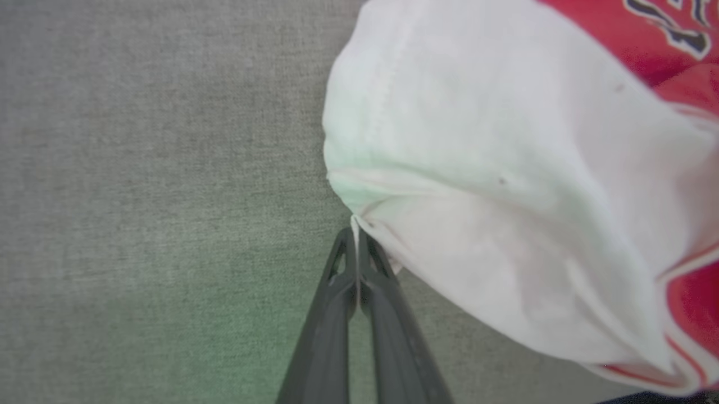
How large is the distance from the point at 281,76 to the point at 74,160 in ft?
0.269

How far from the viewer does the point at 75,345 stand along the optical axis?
95mm

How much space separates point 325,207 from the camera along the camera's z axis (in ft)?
0.327

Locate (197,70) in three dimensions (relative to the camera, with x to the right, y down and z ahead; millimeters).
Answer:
(-59, -45, 99)

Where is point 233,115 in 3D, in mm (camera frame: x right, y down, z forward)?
(-45, -28, 99)

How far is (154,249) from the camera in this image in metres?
0.097

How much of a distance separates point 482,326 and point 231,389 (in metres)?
0.097

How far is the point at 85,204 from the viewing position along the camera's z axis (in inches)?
3.77

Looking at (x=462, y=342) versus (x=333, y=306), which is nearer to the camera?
(x=333, y=306)

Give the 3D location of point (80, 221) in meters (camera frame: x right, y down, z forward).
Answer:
(-0.101, 0.010, 0.096)

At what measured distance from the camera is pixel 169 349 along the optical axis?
0.319 feet

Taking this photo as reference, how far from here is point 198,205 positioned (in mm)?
98

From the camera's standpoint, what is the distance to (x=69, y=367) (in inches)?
3.73

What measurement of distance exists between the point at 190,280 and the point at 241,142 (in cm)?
5.3

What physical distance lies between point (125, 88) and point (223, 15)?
4.5 centimetres

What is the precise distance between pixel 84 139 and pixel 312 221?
0.089 metres

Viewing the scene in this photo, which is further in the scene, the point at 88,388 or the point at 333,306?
the point at 88,388

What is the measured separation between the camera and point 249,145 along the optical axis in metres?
0.099

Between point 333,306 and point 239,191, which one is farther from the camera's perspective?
point 239,191

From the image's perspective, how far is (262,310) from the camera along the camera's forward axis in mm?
99

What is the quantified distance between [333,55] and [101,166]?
3.71 inches
